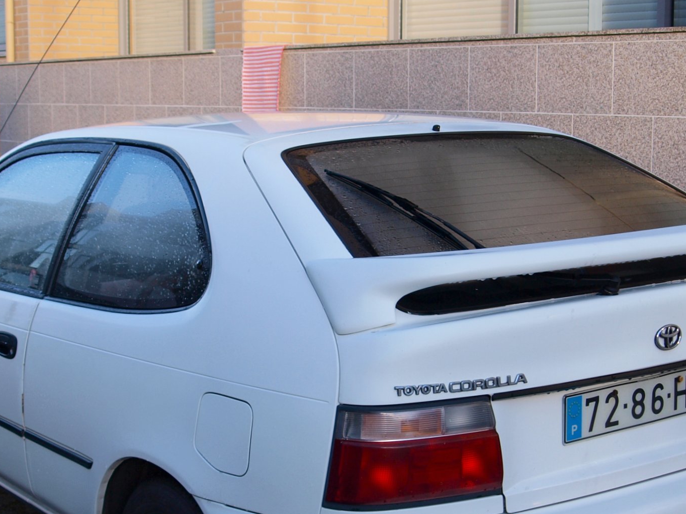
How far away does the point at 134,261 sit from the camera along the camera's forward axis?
3.73 meters

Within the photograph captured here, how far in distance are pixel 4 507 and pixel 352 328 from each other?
2.81 meters

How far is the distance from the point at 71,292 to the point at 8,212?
78cm

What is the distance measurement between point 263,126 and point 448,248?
81cm

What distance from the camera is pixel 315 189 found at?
11.1 ft

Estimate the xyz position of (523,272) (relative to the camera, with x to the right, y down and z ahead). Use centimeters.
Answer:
(42, 4, 302)

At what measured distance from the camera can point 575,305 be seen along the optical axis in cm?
308

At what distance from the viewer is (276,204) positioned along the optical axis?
3.30 metres

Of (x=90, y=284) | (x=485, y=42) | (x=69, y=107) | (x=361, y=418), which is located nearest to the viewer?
(x=361, y=418)

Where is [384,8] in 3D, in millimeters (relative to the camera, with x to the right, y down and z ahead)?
(355, -2110, 11042)

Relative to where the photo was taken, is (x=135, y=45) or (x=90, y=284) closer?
(x=90, y=284)

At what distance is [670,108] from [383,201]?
12.9 feet

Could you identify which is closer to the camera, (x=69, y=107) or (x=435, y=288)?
(x=435, y=288)

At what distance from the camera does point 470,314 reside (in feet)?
9.81

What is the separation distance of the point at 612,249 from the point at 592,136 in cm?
432

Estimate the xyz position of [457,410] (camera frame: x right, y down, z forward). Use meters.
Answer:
(0.26, 0.35, 2.91)

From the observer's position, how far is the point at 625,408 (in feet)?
10.4

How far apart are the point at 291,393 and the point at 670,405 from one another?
100 centimetres

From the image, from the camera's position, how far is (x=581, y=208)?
148 inches

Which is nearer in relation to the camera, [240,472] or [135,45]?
[240,472]

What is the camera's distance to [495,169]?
3813 millimetres

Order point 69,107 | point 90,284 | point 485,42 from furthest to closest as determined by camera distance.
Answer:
point 69,107, point 485,42, point 90,284

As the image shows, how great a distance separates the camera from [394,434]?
9.36ft
